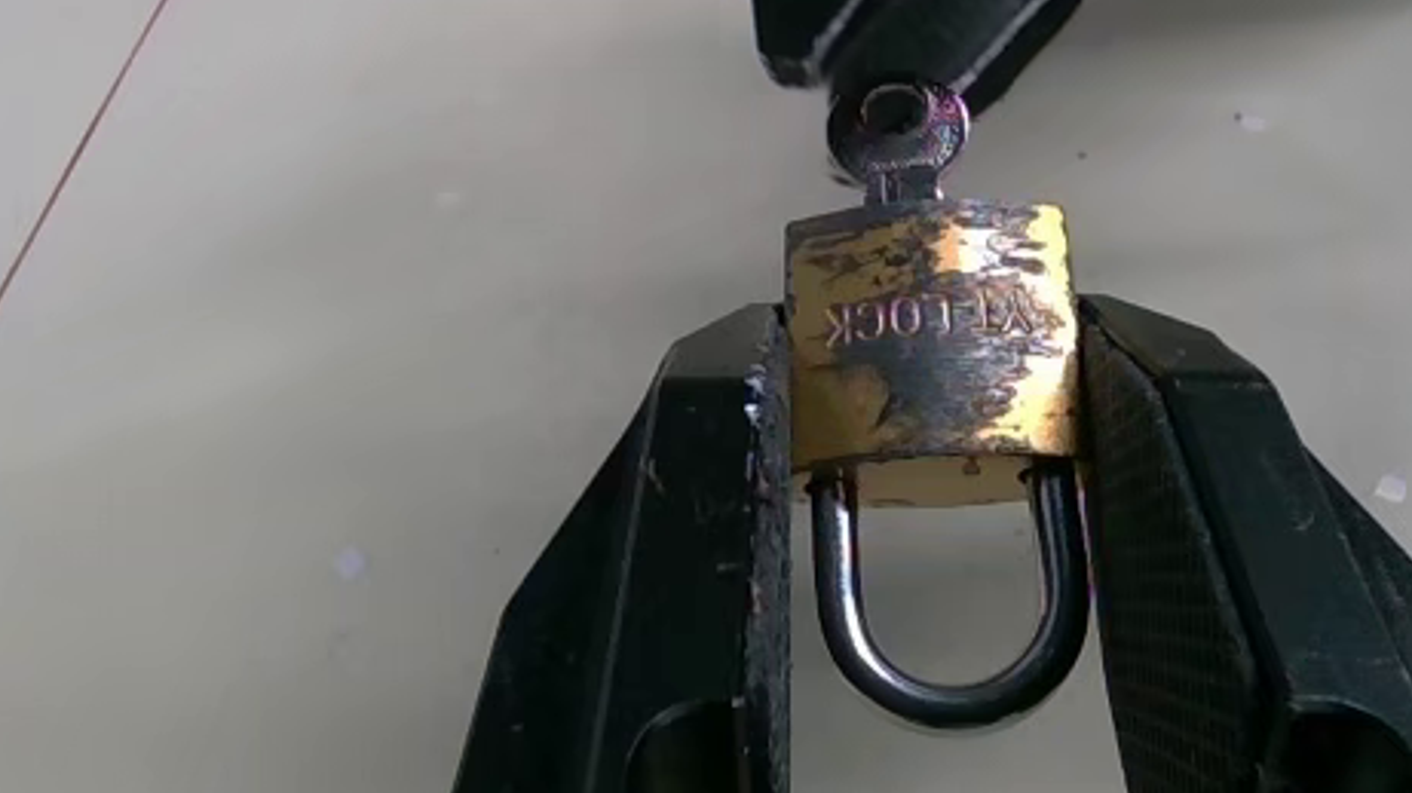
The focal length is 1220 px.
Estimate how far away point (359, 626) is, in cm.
20.2
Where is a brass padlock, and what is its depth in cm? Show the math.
Pixel: (929, 310)
Edges: (921, 82), (947, 728)
Size in pixels = sqrt((947 - 921)^2 + (728 - 82)^2) = 647 px
Actual size: about 5.0 cm
Depth = focal length * actual size / size in pixels = 1220 * 5.0 / 647 = 9.4 cm
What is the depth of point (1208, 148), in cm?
26.3
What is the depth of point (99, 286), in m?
0.264
